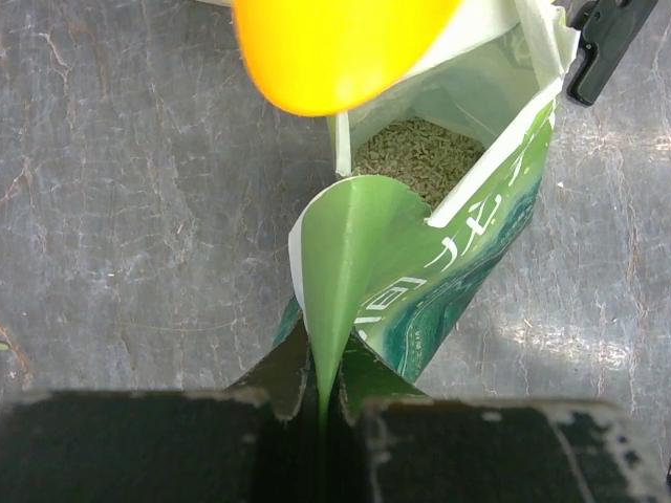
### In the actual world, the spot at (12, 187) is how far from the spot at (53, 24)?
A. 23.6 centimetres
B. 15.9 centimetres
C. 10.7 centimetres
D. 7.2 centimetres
B

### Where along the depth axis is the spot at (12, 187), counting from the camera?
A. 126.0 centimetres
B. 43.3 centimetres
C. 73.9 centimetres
B

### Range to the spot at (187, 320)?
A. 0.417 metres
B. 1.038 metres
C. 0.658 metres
A

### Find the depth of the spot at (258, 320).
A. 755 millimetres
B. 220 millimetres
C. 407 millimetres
C

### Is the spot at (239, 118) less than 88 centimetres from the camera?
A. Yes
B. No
A

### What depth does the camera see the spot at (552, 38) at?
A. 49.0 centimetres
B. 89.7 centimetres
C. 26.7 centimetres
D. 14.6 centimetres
D

